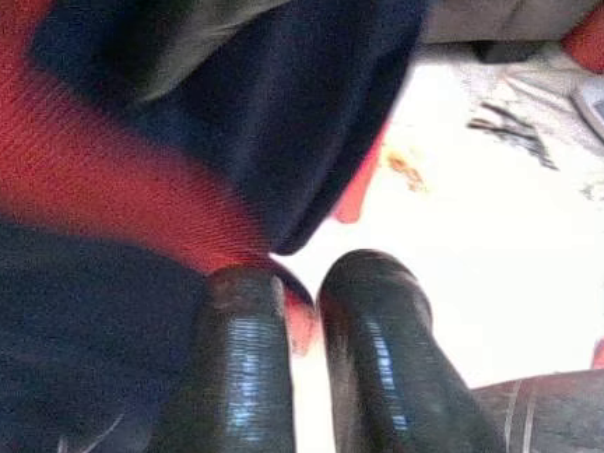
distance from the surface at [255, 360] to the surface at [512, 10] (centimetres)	118.9
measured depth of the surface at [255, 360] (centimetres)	6.6
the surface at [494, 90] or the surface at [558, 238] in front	surface at [558, 238]
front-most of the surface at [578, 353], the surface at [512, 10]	surface at [578, 353]
